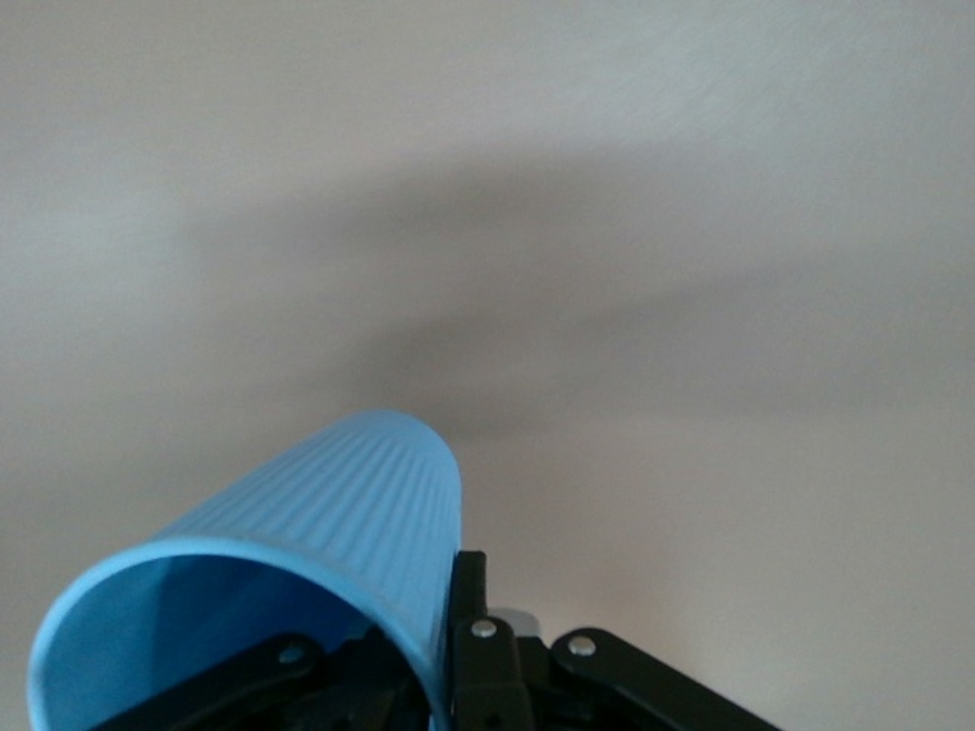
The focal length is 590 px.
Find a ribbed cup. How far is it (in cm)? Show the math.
Location: (332, 541)
Edge pixels: (87, 571), (449, 570)
Size in the image = √((449 - 87)² + (571 - 570)²) = 362 px
Physical size ≈ 7.4 cm
Depth = focal length × physical size / size in the image = 590 × 7.4 / 362 = 12.1 cm
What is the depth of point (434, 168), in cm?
27.8
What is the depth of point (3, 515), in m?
0.392
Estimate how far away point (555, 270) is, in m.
0.289
